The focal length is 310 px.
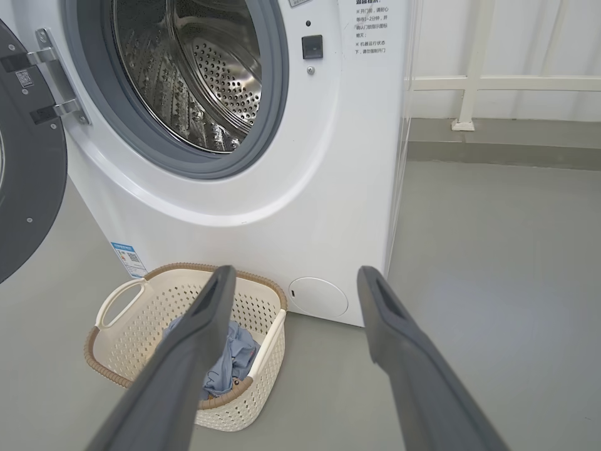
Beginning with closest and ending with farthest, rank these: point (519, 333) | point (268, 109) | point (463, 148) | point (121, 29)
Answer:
point (268, 109) < point (121, 29) < point (519, 333) < point (463, 148)

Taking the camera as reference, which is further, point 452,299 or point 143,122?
point 452,299

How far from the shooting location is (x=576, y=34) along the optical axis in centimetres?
81.5

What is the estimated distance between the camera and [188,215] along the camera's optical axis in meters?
0.515

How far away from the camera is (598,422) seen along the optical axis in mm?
399

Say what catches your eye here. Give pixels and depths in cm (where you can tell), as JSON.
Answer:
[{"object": "basket", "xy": [130, 301]}, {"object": "white rail", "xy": [543, 85], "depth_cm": 88.1}]

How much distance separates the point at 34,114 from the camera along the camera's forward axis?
1.313ft

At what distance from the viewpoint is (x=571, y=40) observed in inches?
32.51

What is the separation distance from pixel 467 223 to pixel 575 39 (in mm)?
604

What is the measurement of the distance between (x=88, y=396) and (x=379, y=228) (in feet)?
1.775

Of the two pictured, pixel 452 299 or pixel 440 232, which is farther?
pixel 440 232

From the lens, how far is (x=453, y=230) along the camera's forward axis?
0.743 meters

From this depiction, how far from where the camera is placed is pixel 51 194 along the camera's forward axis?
44.0cm

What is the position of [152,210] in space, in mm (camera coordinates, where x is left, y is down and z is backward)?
(254, -27, -523)

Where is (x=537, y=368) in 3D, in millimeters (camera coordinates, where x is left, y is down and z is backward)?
(-354, 214, -468)

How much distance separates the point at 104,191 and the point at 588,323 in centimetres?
85.6

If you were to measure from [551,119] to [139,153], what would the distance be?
121.5 cm

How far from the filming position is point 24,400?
0.493 metres
